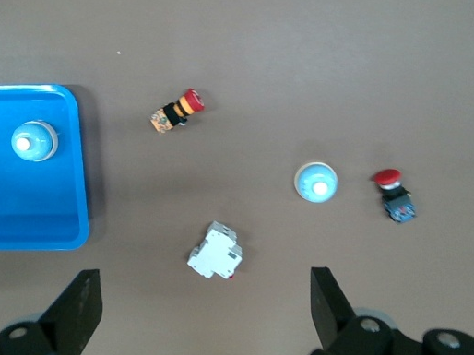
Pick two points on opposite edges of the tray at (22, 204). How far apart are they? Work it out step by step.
Physical size ~ 26.1 cm
Opposite edges: (10, 86), (10, 249)
Apparent size = 249 - 86 = 163 px
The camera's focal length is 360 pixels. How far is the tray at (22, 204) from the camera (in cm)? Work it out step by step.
Distance from the camera = focal length * physical size / apparent size = 360 * 26.1 / 163 = 57.6 cm
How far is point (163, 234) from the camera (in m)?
0.59
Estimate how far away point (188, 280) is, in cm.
60.7
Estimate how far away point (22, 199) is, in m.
0.59
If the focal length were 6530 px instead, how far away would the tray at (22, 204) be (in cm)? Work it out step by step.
Distance from the camera = focal length * physical size / apparent size = 6530 * 26.1 / 163 = 1045.6 cm
